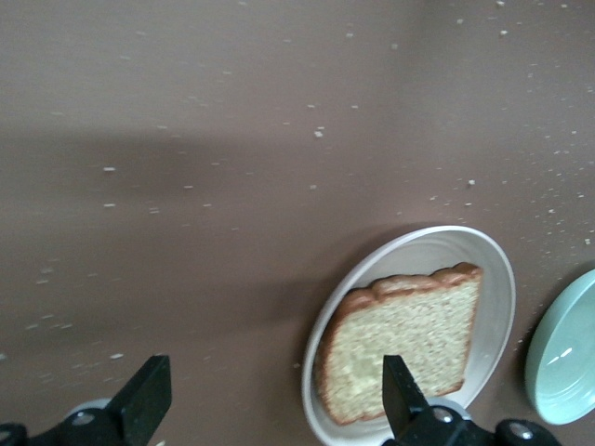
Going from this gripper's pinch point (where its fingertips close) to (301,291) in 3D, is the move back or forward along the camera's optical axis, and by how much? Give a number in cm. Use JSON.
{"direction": "forward", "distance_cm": 8.8}

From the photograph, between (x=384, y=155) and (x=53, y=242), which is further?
(x=384, y=155)

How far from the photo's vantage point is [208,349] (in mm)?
234

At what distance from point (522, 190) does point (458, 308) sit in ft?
0.407

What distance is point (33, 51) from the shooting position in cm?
15.8

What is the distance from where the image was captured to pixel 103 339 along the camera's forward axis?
205mm

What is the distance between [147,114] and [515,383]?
458 millimetres

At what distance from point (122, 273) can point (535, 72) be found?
33.5cm

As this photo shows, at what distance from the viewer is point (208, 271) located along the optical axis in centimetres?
22.0

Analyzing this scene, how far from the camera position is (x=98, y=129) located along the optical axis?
0.176 meters

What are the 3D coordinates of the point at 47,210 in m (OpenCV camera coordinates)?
(-0.125, -0.008, 0.177)

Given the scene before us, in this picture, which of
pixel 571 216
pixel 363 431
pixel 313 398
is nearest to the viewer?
pixel 313 398

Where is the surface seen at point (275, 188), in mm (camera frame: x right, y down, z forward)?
(-15, -24, 223)

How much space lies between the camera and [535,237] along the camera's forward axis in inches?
13.63

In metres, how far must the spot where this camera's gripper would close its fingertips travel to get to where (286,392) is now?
0.125

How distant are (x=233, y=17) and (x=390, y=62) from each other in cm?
10.3

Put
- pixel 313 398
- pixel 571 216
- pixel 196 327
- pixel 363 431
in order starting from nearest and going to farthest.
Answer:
pixel 196 327
pixel 313 398
pixel 363 431
pixel 571 216

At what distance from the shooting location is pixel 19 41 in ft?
0.511

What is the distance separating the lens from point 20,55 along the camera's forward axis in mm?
157

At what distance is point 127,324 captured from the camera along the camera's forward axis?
208mm

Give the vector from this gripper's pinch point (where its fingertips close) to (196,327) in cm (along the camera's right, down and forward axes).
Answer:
(-5.5, 0.1, 6.2)

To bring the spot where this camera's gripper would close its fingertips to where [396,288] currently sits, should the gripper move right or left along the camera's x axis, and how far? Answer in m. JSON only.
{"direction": "right", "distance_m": 0.081}

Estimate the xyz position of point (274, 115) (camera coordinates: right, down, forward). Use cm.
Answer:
(-1.5, -6.5, 21.0)

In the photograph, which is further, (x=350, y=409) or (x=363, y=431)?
(x=363, y=431)

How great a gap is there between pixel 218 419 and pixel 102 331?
106 mm

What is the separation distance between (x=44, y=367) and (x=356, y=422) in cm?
22.5

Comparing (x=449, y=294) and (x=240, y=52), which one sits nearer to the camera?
(x=240, y=52)
